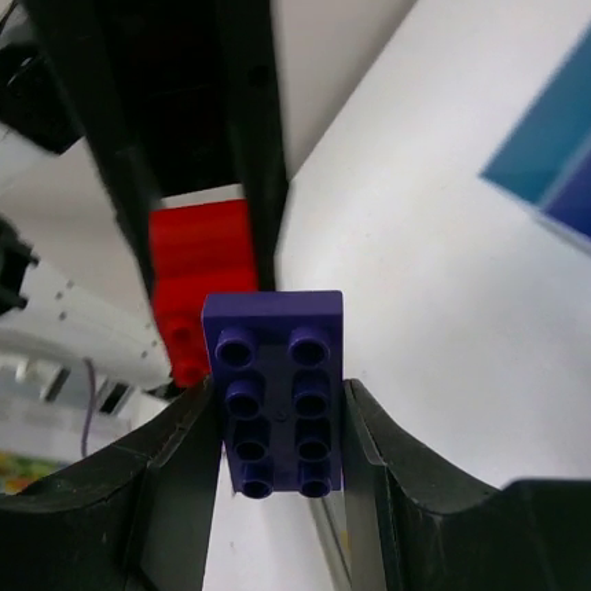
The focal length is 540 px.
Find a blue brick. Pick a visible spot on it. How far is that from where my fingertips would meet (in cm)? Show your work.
Where the fingertips would meet: pixel (282, 387), depth ≈ 14.9 cm
Blue brick: pixel (274, 342), depth ≈ 12.2 cm
Forward = object depth - fingertip depth = 12.2 - 14.9 = -2.7 cm
Right of the fingertips ≈ -0.1 cm
Down from the fingertips ≈ -1.3 cm
Straight-line distance = √(forward² + right² + down²) = √((-2.7)² + (-0.1)² + (-1.3)²) = 3.0 cm
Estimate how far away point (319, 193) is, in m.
0.77
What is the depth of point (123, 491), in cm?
7.2
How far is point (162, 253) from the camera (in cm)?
17.7
